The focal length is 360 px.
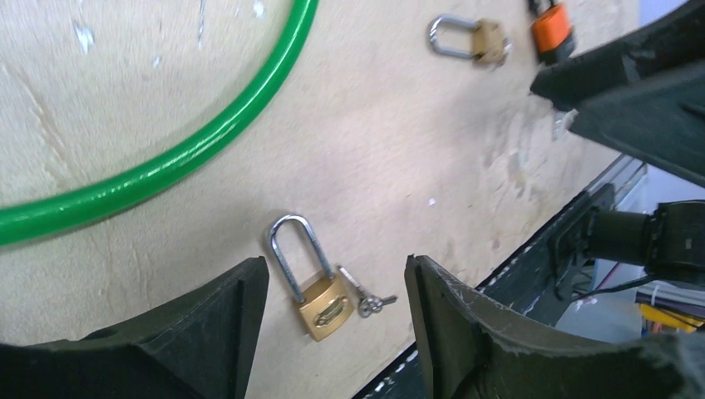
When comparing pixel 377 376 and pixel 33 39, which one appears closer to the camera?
pixel 33 39

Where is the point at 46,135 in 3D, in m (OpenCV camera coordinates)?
(-0.108, -0.024, 0.123)

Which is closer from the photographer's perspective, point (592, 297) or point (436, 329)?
point (436, 329)

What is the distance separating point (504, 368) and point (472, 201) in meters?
0.249

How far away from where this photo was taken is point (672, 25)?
0.614 ft

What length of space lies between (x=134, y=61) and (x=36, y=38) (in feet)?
0.092

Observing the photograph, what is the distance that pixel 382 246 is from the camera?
0.234 meters

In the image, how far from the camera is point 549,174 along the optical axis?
1.285ft

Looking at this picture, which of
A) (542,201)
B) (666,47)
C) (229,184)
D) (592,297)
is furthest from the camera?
(592,297)

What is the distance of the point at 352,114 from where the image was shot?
0.207 meters

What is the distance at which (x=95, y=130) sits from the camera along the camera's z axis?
0.132 metres

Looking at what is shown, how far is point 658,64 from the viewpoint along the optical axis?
19.6cm

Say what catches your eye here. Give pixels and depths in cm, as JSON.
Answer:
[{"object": "orange-bodied lock", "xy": [549, 25], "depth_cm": 31.7}, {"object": "small padlock", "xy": [320, 303], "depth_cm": 19.3}, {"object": "tiny silver key", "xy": [367, 302], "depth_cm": 22.8}]

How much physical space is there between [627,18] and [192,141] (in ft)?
2.048

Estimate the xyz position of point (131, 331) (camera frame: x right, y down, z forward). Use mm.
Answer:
(-47, 26, 73)

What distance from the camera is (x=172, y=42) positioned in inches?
5.69

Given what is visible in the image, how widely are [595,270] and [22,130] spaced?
56.3 centimetres

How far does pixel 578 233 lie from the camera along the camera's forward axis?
429mm
